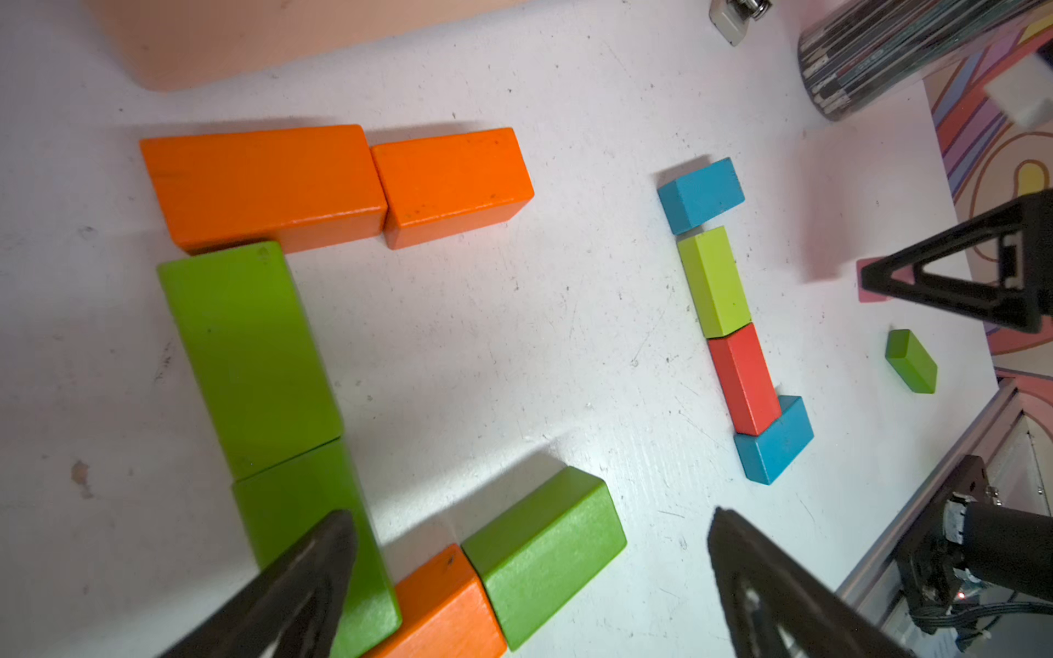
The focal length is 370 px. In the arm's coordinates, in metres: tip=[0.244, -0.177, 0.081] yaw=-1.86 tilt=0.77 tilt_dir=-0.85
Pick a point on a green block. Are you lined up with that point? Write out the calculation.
Green block: at (543, 549)
Going straight down, the gripper lands at: (455, 476)
Offset right in the image ≈ 0.026 m
Offset up in the image ≈ -0.021 m
Image right, in the arm's axes = (cos(yaw), sin(yaw)) = (cos(-1.86), sin(-1.86)) = (-0.285, -0.958)
Image up, in the arm's axes = (-sin(yaw), cos(yaw)) = (0.958, -0.285)
Move = offset right × image right + offset up × image up = 0.026 × (-0.285, -0.958) + (-0.021) × (0.958, -0.285) = (-0.028, -0.019) m
Target = tip + move = (0.244, -0.177) + (-0.028, -0.019) = (0.216, -0.196) m
Distance to move = √((-0.028)² + (-0.019)²) = 0.034 m
Lined up (within 0.02 m)? 0.034 ≥ 0.02, so no
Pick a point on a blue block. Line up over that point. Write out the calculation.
Blue block: at (769, 451)
Going straight down, the gripper lands at: (455, 476)
Offset right in the image ≈ 0.194 m
Offset up in the image ≈ -0.003 m
Image right, in the arm's axes = (cos(yaw), sin(yaw)) = (cos(-1.86), sin(-1.86)) = (-0.285, -0.958)
Image up, in the arm's axes = (-sin(yaw), cos(yaw)) = (0.958, -0.285)
Move = offset right × image right + offset up × image up = 0.194 × (-0.285, -0.958) + (-0.003) × (0.958, -0.285) = (-0.058, -0.185) m
Target = tip + move = (0.244, -0.177) + (-0.058, -0.185) = (0.186, -0.362) m
Distance to move = √((-0.058)² + (-0.185)²) = 0.194 m
Already lined up (within 0.02 m)? 0.194 ≥ 0.02, so no
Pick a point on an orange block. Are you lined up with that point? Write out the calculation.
Orange block: at (287, 186)
Going straight down, the gripper lands at: (455, 476)
Offset right in the image ≈ -0.065 m
Offset up in the image ≈ 0.092 m
Image right, in the arm's axes = (cos(yaw), sin(yaw)) = (cos(-1.86), sin(-1.86)) = (-0.285, -0.958)
Image up, in the arm's axes = (-sin(yaw), cos(yaw)) = (0.958, -0.285)
Move = offset right × image right + offset up × image up = -0.065 × (-0.285, -0.958) + 0.092 × (0.958, -0.285) = (0.107, 0.036) m
Target = tip + move = (0.244, -0.177) + (0.107, 0.036) = (0.351, -0.141) m
Distance to move = √(0.107² + 0.036²) = 0.113 m
Lined up (within 0.02 m)? 0.113 ≥ 0.02, so no
